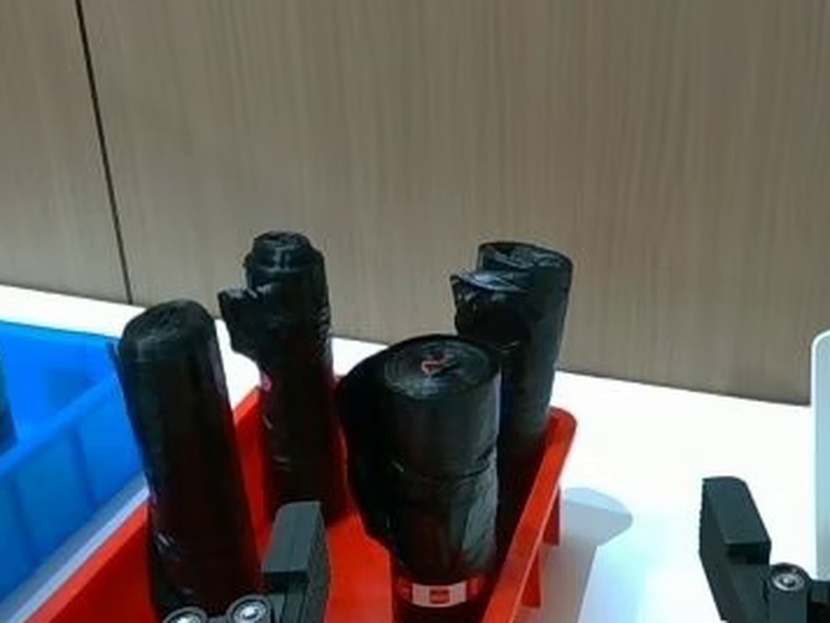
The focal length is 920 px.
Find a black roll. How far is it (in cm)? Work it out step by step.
Position in the image: (204, 556)
Edges: (143, 465), (236, 451)
Size in the image = √((236 - 143)² + (465 - 451)²) = 94 px
Physical size ≈ 3.7 cm
Distance = focal length · physical size / size in the image = 920 · 3.7 / 94 = 36.2 cm
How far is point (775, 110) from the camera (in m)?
0.55
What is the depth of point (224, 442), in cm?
38.4
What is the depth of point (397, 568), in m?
0.35
